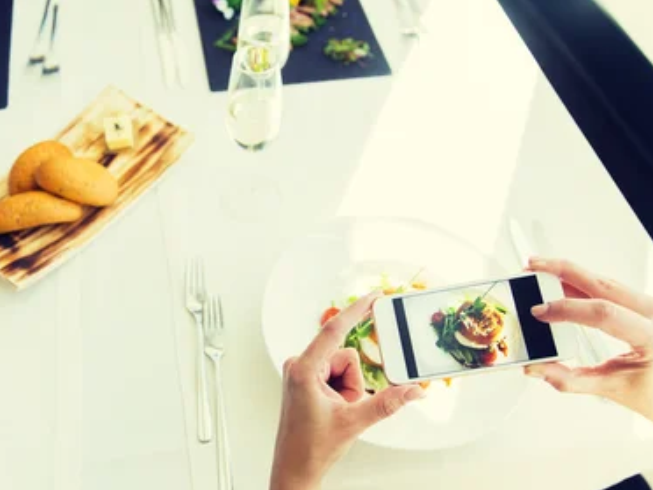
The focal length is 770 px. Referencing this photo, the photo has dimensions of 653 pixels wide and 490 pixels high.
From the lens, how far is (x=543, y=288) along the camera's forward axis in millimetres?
828

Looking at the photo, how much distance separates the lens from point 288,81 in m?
1.19

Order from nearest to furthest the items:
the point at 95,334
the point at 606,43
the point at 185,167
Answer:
1. the point at 95,334
2. the point at 185,167
3. the point at 606,43

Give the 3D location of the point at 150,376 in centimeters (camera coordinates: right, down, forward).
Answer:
(-20, 15, 86)

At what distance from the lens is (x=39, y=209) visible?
3.07 ft

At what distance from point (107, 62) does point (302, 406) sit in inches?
28.3

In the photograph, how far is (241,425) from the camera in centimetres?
83

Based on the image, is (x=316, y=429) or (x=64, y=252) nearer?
(x=316, y=429)

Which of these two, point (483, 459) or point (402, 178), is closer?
point (483, 459)

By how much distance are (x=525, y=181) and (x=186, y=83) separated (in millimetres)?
524

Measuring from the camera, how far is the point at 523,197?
1.08 meters

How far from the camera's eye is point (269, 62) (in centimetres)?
102

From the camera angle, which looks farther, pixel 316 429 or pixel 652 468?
pixel 652 468

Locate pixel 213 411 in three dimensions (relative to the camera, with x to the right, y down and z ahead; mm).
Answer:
(-123, 180, 834)

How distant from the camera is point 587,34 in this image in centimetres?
218

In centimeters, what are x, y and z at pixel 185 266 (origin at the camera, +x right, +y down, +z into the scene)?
(-18, 3, 96)

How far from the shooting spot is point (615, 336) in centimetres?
82

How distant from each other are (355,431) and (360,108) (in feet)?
1.92

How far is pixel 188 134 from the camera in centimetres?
107

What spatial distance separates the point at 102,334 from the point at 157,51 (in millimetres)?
534

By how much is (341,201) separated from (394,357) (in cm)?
34

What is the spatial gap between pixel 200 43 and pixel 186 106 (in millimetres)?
150

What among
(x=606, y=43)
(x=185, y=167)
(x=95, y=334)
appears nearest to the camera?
(x=95, y=334)
